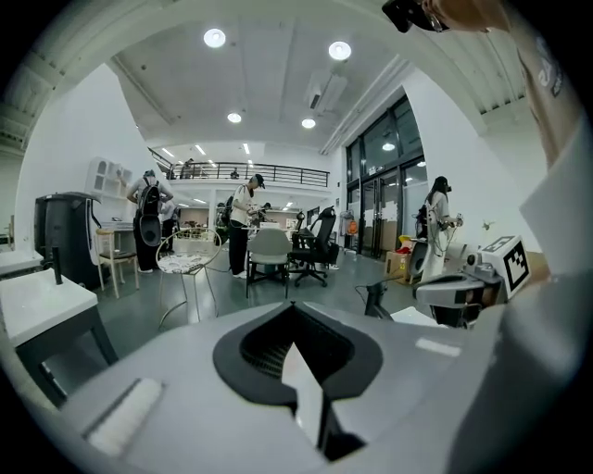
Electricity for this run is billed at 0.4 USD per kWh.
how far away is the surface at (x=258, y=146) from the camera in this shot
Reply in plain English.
It's roughly 6.26 m from the lens.

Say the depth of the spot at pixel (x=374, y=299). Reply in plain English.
Estimated at 0.31 m.

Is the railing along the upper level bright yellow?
No, the upper-level railing is black.

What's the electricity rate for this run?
0.4 USD per kWh

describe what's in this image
A fisheye view of a bright, high-ceilinged workspace with people standing around, assorted chairs and tables, an upper walkway, and a grey surface with a dark holder and a pointed blade-like piece up close.

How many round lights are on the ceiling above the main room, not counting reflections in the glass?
There are four round ceiling lights.

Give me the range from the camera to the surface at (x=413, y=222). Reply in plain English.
Somewhere near 2.75 m.

